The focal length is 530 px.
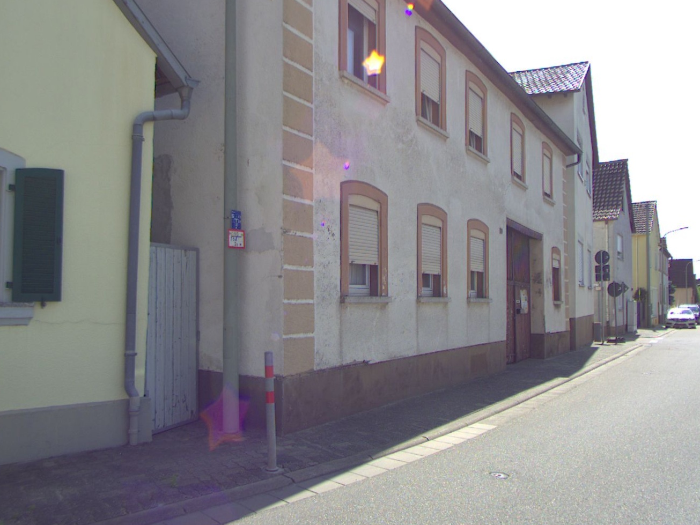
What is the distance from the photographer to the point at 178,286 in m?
5.96

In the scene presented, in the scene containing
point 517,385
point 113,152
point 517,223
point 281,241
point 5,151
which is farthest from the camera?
point 517,223

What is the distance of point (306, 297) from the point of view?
19.8 ft

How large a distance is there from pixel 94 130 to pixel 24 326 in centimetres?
193

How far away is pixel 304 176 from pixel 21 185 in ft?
9.53

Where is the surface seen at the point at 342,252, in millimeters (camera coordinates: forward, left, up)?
(6727, 110, 118)

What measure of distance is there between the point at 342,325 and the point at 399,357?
1.68 m

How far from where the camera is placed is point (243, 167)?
19.4 ft

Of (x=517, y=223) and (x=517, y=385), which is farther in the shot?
(x=517, y=223)

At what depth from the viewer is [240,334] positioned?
5891 mm

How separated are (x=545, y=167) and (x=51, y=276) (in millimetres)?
14144

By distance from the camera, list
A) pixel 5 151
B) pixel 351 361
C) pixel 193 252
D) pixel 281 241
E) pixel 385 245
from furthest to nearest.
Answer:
pixel 385 245 > pixel 351 361 > pixel 193 252 > pixel 281 241 > pixel 5 151

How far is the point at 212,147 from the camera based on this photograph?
241 inches

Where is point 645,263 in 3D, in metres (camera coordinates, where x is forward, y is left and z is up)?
(42.71, -22.25, -0.08)

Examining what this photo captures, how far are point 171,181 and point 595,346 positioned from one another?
607 inches

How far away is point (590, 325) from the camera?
24.0 m

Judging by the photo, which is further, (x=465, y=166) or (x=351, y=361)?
(x=465, y=166)

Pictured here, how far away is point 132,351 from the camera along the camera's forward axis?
521 centimetres

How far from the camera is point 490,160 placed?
11.7 metres

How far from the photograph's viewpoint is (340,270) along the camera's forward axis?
6.72 m

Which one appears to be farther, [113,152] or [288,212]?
[288,212]

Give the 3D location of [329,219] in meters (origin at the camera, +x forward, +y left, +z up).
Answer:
(6.51, 0.26, 0.50)

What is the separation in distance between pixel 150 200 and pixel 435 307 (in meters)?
4.95
